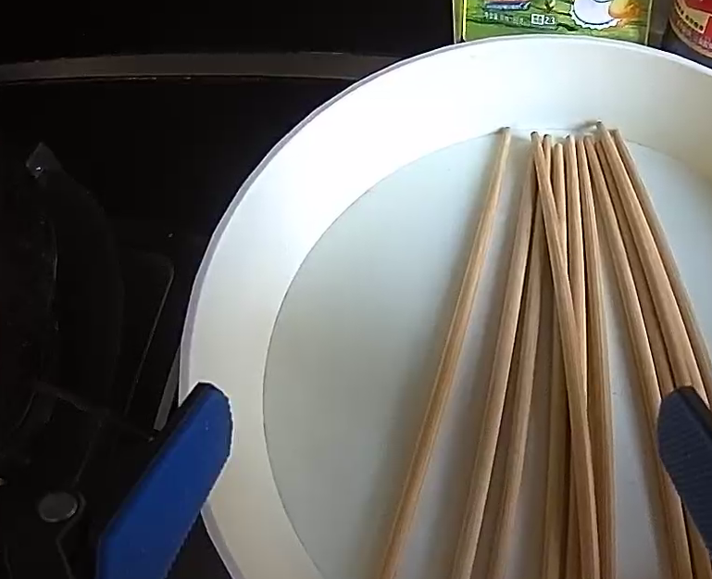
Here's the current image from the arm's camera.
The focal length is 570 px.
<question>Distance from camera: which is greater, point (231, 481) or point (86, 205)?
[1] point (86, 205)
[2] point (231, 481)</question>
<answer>[1] point (86, 205)</answer>
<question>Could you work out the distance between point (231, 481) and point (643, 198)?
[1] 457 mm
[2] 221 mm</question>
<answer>[2] 221 mm</answer>
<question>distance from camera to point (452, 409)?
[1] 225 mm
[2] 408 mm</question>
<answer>[1] 225 mm</answer>
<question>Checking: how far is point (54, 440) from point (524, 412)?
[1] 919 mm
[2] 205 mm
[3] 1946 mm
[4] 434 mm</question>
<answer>[2] 205 mm</answer>
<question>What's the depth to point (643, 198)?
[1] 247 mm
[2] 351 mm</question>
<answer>[1] 247 mm</answer>
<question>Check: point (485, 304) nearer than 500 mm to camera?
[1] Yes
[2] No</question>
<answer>[1] Yes</answer>
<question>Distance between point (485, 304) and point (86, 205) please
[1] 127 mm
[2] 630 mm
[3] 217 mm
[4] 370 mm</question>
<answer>[3] 217 mm</answer>
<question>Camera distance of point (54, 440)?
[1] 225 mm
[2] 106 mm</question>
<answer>[1] 225 mm</answer>
